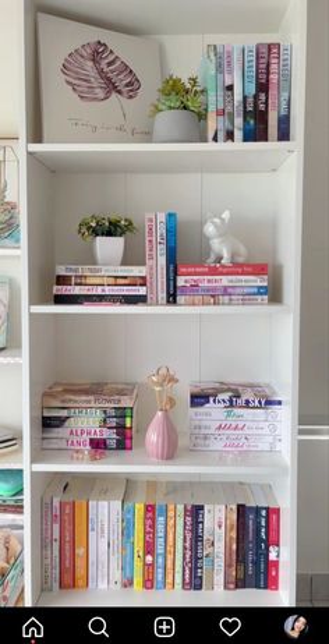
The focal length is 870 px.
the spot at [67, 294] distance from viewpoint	1.97 m
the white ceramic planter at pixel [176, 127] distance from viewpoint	1.93 m
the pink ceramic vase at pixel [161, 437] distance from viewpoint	1.96 m
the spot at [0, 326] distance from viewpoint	2.12 m
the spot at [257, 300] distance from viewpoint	1.95 m
